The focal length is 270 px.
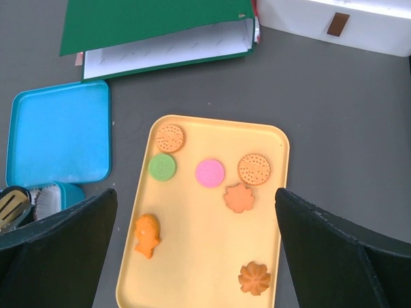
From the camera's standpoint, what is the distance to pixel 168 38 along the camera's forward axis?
44.5 cm

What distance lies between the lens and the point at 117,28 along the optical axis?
0.386 metres

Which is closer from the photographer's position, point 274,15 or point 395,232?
point 395,232

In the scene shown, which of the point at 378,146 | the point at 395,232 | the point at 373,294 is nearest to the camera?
the point at 373,294

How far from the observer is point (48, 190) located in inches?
16.42

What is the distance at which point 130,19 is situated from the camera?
389 mm

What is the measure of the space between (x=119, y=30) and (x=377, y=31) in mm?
384

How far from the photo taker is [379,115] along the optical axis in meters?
0.412

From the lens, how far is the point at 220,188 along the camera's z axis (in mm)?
408

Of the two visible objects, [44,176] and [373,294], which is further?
[44,176]

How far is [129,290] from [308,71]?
17.47 inches

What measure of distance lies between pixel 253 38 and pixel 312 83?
0.409 feet

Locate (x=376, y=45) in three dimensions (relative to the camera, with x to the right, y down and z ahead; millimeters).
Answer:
(273, -173, 426)

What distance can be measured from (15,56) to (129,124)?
0.291m

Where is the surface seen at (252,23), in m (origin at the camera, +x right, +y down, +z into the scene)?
(0.070, -0.195, 0.402)

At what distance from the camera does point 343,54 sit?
1.455ft

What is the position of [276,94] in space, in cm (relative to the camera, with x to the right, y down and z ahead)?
(11.6, -9.8, 43.9)

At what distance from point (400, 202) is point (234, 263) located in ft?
0.827

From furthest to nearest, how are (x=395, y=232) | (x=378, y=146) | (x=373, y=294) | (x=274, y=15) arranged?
(x=274, y=15)
(x=378, y=146)
(x=395, y=232)
(x=373, y=294)

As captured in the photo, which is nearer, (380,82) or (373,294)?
(373,294)

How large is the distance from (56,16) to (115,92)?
230 millimetres

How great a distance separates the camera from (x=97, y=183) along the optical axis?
43.5cm

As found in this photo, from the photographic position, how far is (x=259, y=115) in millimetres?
433
